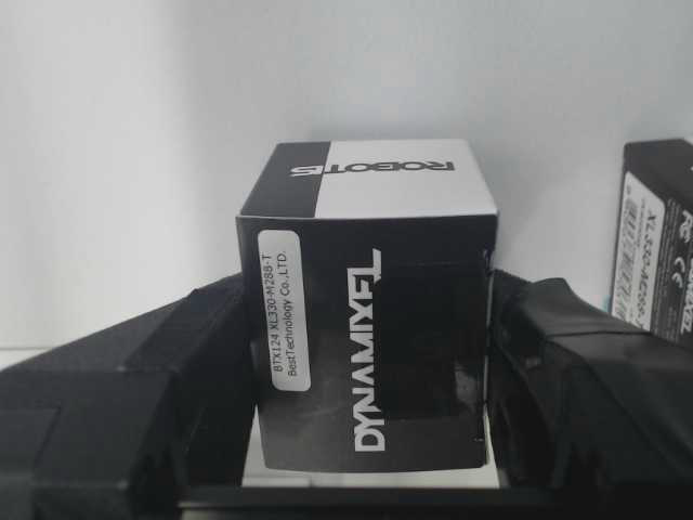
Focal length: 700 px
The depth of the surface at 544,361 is 9.7 cm.
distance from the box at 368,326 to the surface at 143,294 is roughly 9.9 cm
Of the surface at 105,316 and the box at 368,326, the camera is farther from the surface at 105,316.
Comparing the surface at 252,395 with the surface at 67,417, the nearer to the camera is the surface at 67,417.
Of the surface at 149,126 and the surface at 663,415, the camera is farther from the surface at 149,126.
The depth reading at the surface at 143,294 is 20.3 cm.
